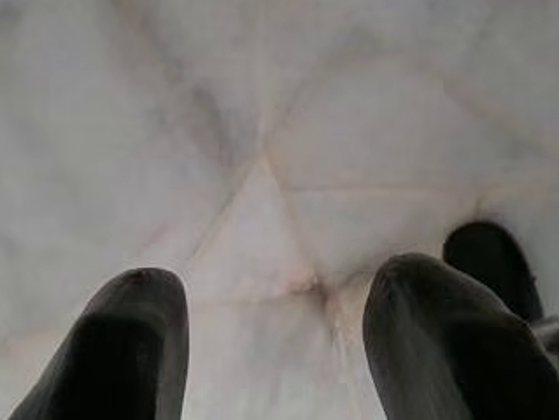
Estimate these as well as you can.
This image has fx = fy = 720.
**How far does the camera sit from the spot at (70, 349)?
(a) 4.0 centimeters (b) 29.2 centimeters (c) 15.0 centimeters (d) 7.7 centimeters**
d

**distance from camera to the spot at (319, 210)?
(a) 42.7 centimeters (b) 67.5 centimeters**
b

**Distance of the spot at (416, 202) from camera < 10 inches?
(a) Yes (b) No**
b

